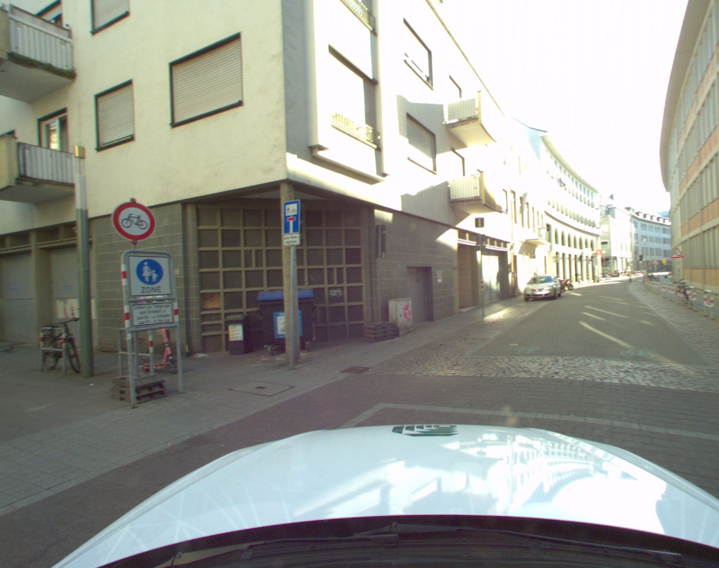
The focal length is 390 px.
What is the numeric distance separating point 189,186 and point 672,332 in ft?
38.5

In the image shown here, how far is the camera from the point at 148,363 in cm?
861

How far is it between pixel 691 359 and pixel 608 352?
48.9 inches

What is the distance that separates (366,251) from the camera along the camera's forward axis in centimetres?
1087

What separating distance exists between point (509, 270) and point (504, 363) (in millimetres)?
19265

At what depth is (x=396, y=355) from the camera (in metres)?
8.42

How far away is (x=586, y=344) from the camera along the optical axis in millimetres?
7420

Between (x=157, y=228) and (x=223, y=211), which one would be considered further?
(x=223, y=211)

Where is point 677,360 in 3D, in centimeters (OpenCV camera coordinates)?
(523, 125, 581)

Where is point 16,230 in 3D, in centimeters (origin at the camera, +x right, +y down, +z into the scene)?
(-1089, -171, 1461)

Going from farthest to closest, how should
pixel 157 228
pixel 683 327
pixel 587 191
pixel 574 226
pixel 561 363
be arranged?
1. pixel 587 191
2. pixel 574 226
3. pixel 683 327
4. pixel 157 228
5. pixel 561 363

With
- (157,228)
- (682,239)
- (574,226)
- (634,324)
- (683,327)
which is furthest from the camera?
(574,226)

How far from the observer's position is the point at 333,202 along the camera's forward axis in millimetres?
10720

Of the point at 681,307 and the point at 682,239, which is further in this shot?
the point at 682,239

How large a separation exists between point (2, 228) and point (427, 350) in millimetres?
15143

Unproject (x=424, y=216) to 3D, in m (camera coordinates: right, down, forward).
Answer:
(2.30, -2.29, 13.34)

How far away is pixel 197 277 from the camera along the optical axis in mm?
10080

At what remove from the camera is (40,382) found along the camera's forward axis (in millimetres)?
8390

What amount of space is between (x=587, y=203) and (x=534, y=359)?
6414 cm

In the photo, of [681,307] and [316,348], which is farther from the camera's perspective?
[681,307]

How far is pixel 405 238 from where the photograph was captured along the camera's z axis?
1229 centimetres

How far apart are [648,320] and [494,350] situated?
6.27m

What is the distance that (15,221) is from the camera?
14.6 metres
